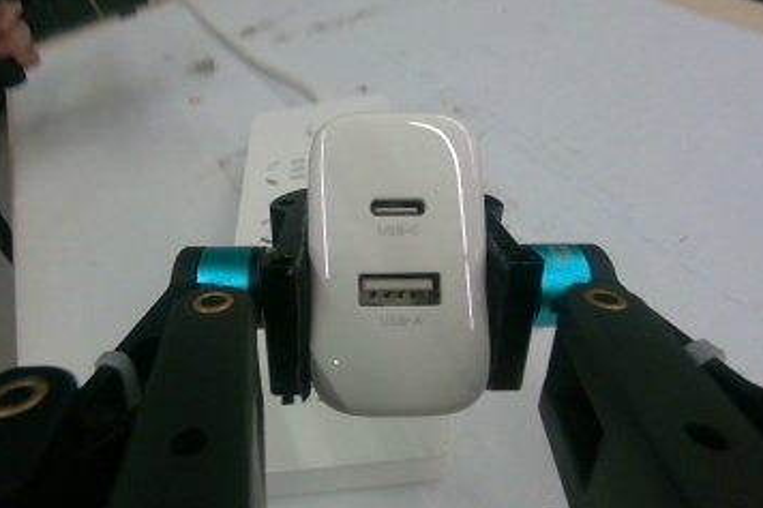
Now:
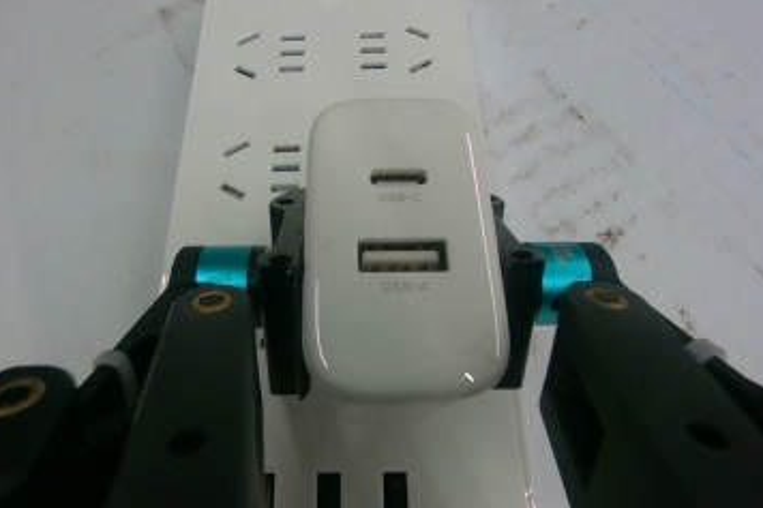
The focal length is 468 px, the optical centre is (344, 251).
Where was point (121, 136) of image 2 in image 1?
[197, 232]
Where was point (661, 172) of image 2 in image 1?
[537, 211]
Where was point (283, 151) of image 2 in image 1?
hidden
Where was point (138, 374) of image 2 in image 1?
on the gripper
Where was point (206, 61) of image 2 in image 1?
[249, 179]
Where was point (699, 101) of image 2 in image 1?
[559, 169]
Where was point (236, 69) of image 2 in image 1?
[266, 181]
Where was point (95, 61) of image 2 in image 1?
[180, 194]
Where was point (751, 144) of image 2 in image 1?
[593, 188]
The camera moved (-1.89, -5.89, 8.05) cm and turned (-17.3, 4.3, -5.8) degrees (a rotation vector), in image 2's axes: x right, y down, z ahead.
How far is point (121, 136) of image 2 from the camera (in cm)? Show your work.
Match in image 1: (197, 232)
Lens distortion: small
Without the rotation = (197, 232) rotated by (17.3, -4.3, 5.8) degrees = (156, 63)
Parallax in y = 63 − 136 = -73 px
Pixels from centre = 63 − 251 = -188 px
Depth = (focal length × move down − pixels from centre × move ahead) / parallax = (468 × (-5.89) − (-188) × 8.05) / (-73) = (-2756.52 − (-1513.4)) / (-73) = -1243.12 / (-73) = 17.0 cm
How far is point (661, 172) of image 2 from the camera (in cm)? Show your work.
Match in image 1: (537, 211)
Lens distortion: small
Without the rotation = (537, 211) rotated by (17.3, -4.3, 5.8) degrees = (519, 83)
Parallax in x = 519 − 661 = -142 px
Pixels from centre = 519 − 344 = 175 px
Depth = (focal length × move right − pixels from centre × move ahead) / parallax = (468 × (-1.89) − 175 × 8.05) / (-142) = (-884.52 − 1408.75) / (-142) = -2293.27 / (-142) = 16.1 cm
